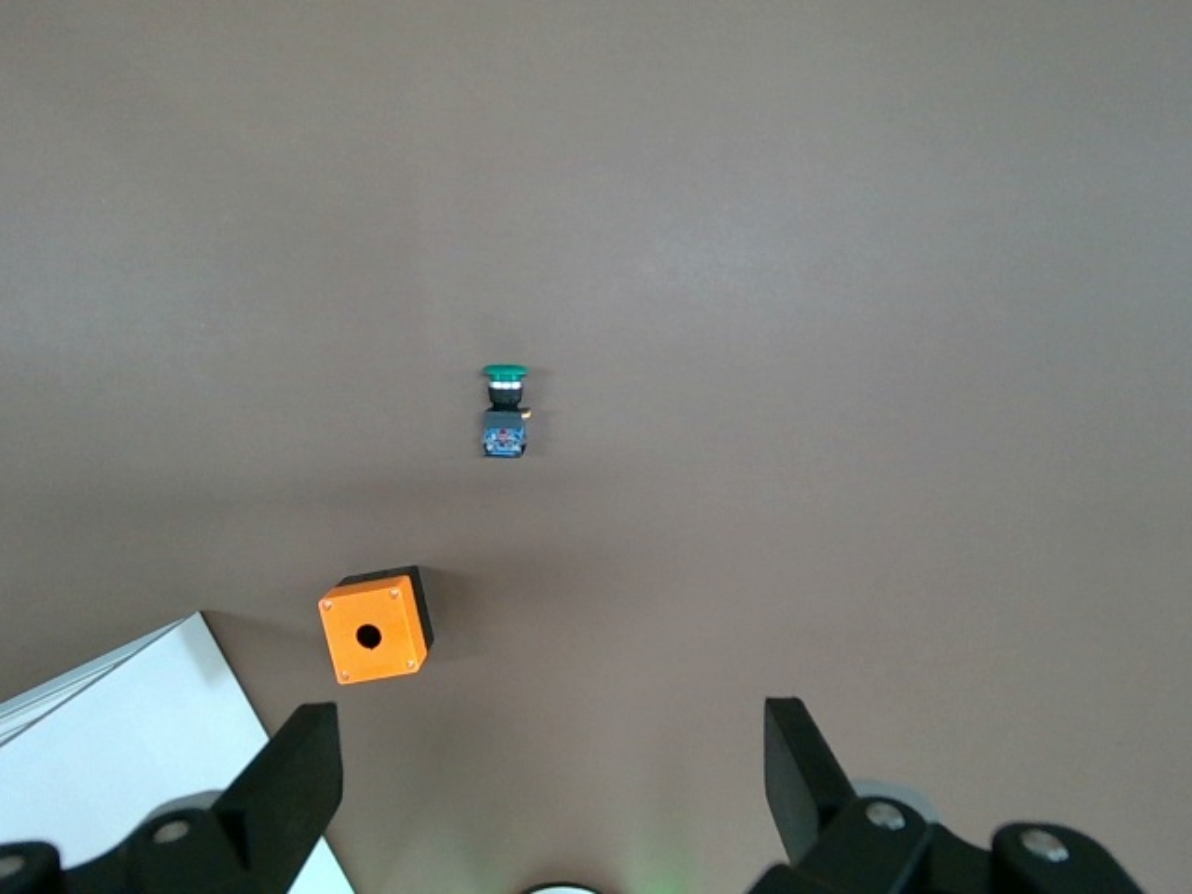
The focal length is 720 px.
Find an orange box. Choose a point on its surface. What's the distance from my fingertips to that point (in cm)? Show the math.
Where the fingertips would meet: pixel (552, 712), depth ≈ 16.4 cm
Orange box: pixel (375, 615), depth ≈ 61.2 cm
Forward = object depth − fingertip depth = 61.2 − 16.4 = 44.8 cm
Right of the fingertips ≈ -18.0 cm
Down from the fingertips ≈ 8.1 cm
Total distance = √(forward² + right² + down²) = √(44.8² + (-18.0)² + 8.1²) = 49.0 cm
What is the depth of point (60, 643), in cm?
67.9
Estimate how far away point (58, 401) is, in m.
0.647
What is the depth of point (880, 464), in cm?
65.4
